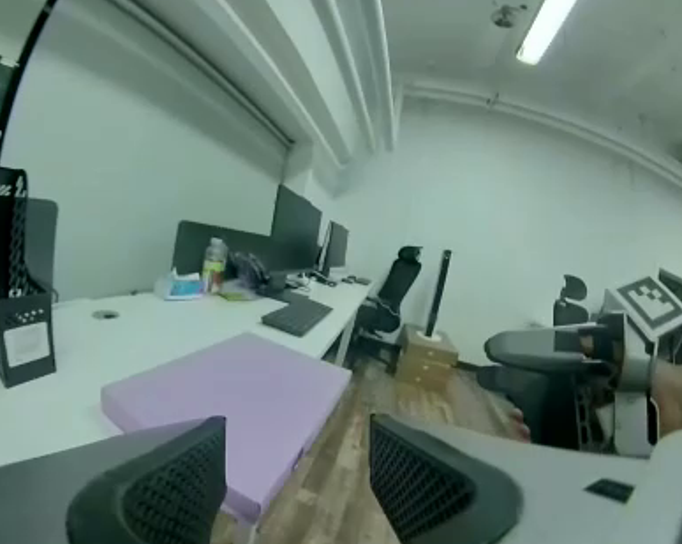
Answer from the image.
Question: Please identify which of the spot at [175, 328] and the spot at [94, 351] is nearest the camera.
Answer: the spot at [94, 351]

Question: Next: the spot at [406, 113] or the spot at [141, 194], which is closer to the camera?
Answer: the spot at [141, 194]

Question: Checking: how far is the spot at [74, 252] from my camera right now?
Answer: ~61.7 centimeters

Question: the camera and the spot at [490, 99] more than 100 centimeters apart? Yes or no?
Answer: yes

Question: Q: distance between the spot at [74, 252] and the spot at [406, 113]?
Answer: ~319.3 centimeters

